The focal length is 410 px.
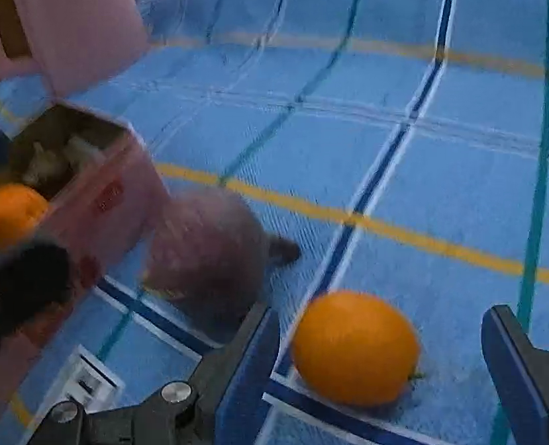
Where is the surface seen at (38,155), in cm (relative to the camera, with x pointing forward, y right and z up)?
(26.0, -17.7, 4.5)

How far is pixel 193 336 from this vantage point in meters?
0.159

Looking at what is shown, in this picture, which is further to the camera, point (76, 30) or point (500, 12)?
point (76, 30)

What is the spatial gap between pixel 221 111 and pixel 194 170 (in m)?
0.063

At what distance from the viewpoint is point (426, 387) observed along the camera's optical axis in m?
0.120

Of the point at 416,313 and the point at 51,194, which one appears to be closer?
the point at 416,313

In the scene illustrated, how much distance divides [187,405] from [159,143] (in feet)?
0.718

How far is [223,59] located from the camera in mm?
337

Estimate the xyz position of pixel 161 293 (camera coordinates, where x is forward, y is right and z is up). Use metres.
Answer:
(0.139, -0.041, -0.025)

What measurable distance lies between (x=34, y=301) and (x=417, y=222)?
0.478ft

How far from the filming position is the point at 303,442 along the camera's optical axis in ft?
0.392

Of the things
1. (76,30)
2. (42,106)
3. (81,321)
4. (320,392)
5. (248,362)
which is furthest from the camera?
(42,106)

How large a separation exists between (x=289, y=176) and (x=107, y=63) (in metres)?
0.313

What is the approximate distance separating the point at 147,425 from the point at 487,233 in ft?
0.474

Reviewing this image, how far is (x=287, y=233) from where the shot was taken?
0.182 m

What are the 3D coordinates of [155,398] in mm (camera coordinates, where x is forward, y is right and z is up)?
(79, -27, -37)

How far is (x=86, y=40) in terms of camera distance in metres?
0.376

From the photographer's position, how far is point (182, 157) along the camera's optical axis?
0.247m

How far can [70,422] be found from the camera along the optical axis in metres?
0.071

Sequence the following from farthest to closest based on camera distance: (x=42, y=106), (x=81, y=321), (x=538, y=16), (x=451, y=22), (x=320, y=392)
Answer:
(x=42, y=106) → (x=451, y=22) → (x=538, y=16) → (x=81, y=321) → (x=320, y=392)

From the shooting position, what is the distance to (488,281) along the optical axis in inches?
5.42

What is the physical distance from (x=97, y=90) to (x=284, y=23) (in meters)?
0.206

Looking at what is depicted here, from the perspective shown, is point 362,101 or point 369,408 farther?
point 362,101
